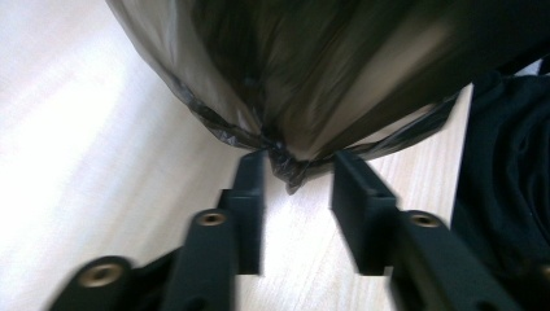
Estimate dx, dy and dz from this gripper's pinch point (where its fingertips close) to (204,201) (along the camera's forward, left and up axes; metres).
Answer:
(0.048, 0.050, -0.019)

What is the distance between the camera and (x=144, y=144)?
0.162 metres

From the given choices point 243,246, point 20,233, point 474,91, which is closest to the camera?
point 243,246

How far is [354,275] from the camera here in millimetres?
171

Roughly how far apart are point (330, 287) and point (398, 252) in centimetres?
10.9

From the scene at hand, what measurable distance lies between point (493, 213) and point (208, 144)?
1.006ft

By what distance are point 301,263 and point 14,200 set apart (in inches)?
6.02

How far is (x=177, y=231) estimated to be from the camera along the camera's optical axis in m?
0.154

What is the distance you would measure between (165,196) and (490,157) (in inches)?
13.79

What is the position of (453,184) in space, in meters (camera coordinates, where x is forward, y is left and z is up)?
(0.206, -0.132, -0.021)

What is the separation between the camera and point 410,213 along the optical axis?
0.073 meters

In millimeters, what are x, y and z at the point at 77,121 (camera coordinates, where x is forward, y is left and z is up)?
(156, 111, 19)

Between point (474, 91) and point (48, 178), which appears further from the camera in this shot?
point (474, 91)

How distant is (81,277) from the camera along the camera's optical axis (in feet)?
0.182

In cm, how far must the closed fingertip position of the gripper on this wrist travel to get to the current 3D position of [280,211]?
6.3

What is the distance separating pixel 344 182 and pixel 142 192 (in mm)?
115

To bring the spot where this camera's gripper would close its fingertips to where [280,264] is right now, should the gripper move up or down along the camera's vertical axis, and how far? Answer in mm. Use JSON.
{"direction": "down", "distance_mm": 55}

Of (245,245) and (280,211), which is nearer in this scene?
(245,245)

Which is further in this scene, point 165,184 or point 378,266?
point 165,184

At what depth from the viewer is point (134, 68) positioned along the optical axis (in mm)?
173

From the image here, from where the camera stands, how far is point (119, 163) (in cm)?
15.6

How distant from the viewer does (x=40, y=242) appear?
13.7cm

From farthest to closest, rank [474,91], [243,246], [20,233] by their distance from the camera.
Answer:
[474,91] > [20,233] > [243,246]

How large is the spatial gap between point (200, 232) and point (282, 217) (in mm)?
109

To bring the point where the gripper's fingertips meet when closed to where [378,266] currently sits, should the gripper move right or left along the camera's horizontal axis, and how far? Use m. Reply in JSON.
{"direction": "right", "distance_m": 0.020}

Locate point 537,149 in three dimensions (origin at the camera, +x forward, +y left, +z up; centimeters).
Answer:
(31.0, -29.2, 0.7)

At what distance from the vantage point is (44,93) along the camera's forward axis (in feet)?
0.513
